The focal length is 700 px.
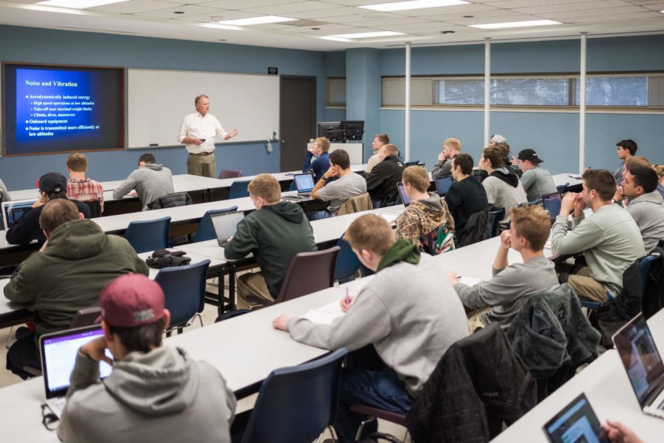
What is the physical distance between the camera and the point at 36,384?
241 cm

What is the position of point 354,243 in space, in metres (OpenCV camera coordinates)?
(0.09, 0.08, 2.73)

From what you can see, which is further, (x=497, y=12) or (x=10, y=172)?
(x=10, y=172)

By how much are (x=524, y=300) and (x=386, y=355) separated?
27.7 inches

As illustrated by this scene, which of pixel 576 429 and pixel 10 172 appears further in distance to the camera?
pixel 10 172

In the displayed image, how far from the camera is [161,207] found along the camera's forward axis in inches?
256

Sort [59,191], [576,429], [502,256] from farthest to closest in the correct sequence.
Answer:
[59,191] > [502,256] > [576,429]

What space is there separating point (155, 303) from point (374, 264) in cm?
122

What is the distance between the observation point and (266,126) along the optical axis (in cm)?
1296

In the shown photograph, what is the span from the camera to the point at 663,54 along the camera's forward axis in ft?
33.5

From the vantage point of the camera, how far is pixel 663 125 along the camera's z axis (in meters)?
10.4

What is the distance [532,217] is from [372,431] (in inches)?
47.0

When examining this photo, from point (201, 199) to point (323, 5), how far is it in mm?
2531

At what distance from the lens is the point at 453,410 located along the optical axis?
2334 mm

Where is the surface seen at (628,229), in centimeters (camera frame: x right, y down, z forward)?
(173, 4, 409)

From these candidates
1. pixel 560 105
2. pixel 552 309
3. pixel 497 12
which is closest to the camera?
pixel 552 309

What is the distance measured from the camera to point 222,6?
754 centimetres

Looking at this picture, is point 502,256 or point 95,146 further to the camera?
point 95,146

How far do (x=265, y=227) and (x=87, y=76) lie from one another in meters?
7.10

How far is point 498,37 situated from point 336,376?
9139 millimetres

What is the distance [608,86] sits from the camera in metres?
10.9

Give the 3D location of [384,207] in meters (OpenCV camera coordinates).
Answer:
(0.54, -0.15, 7.24)

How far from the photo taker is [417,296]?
2.54 meters
